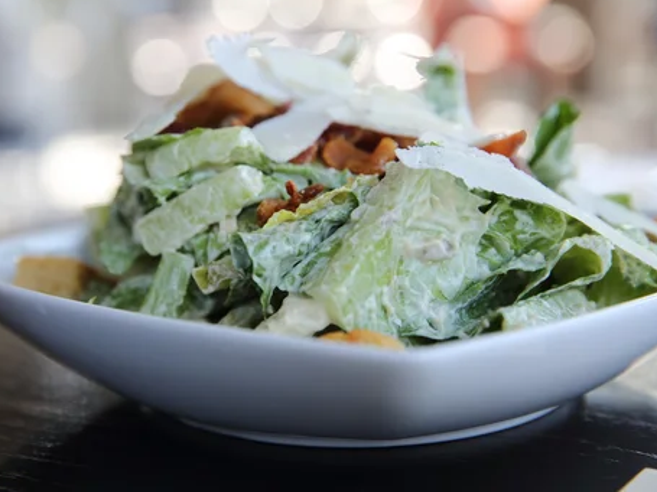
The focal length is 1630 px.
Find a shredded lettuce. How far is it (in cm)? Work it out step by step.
Pixel: (405, 257)
Edge pixels: (347, 328), (464, 185)
Size in the image = sqrt((464 - 347)^2 + (328 - 185)^2) = 185 px
Actual size ≈ 4.9 cm
Distance = focal length * actual size / size in the image = 1630 * 4.9 / 185 = 43.2 cm
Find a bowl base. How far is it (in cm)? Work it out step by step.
Pixel: (371, 442)
Edge pixels: (178, 419), (556, 407)
Size in the image = sqrt((556 - 178)^2 + (419 - 407)^2) = 378 px
Actual size ≈ 10.1 cm
Distance = focal length * actual size / size in the image = 1630 * 10.1 / 378 = 43.6 cm
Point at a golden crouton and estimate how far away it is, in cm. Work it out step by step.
Pixel: (52, 276)
Edge pixels: (16, 271), (88, 279)
Size in the image = sqrt((88 - 16)^2 + (279 - 271)^2) = 72 px
Actual size ≈ 2.4 cm
Distance = focal length * actual size / size in the image = 1630 * 2.4 / 72 = 54.3 cm
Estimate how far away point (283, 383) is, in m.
0.390
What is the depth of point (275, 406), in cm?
40.2
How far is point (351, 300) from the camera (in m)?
0.420
